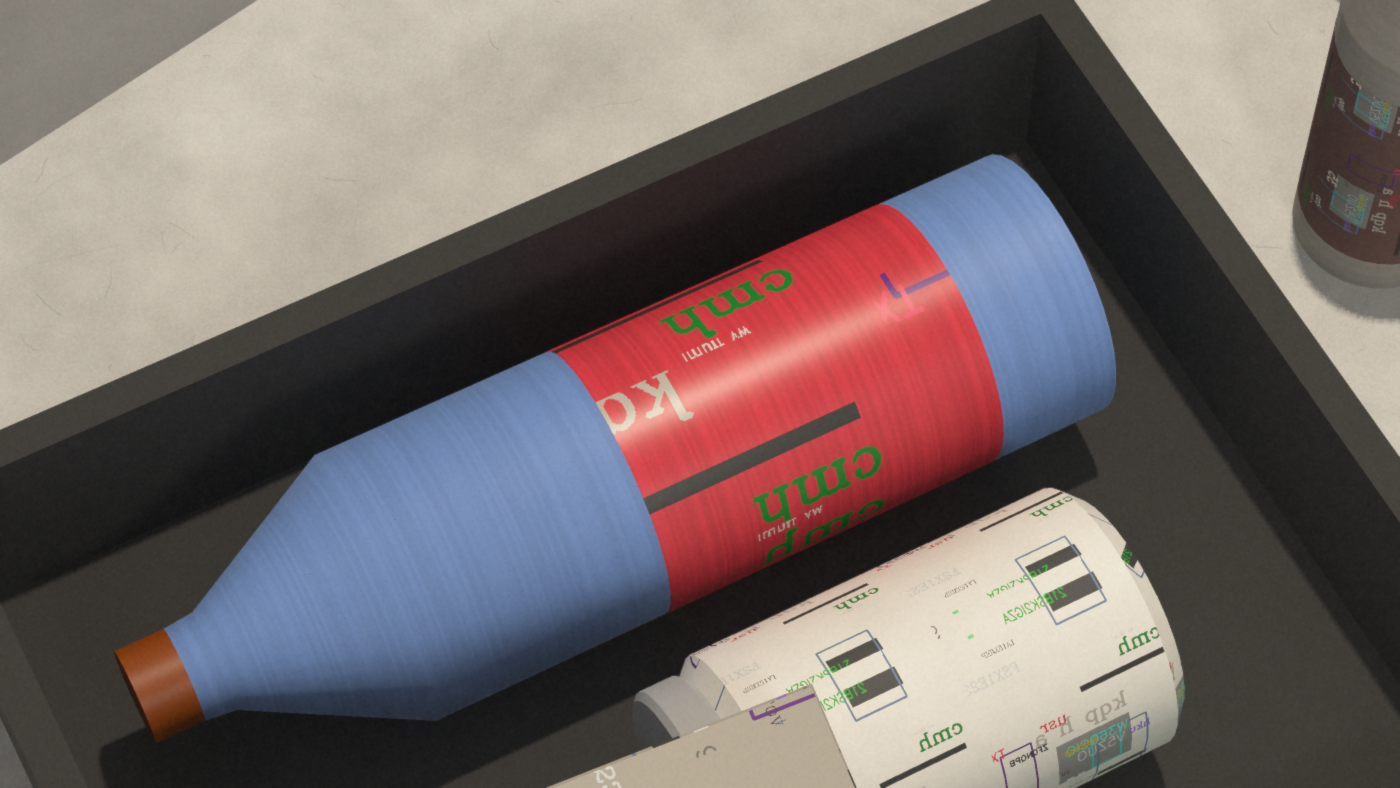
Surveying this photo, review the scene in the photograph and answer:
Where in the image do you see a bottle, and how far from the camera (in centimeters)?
[649,463], 107.3 centimeters

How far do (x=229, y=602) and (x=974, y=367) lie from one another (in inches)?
9.19

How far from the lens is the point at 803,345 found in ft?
3.57

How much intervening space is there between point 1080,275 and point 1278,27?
0.640 ft

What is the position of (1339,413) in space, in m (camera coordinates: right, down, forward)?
(0.192, 0.006, 1.092)

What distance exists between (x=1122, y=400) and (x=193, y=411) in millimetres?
299

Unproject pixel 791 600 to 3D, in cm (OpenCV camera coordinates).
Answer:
(2.9, 6.5, 114.2)

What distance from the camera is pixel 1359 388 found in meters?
1.18

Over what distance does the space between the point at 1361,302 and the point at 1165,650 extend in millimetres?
199

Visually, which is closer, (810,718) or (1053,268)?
(810,718)

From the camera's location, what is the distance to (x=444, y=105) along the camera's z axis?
124.4 centimetres

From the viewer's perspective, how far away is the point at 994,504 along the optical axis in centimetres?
115.9

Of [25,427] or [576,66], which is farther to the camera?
[576,66]

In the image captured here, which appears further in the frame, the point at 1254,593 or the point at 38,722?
the point at 1254,593

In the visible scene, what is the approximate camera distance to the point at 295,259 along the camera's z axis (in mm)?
1213

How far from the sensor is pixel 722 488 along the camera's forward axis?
107.9 cm

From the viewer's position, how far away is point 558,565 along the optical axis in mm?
1067

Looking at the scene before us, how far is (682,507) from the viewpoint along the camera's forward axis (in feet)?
3.53
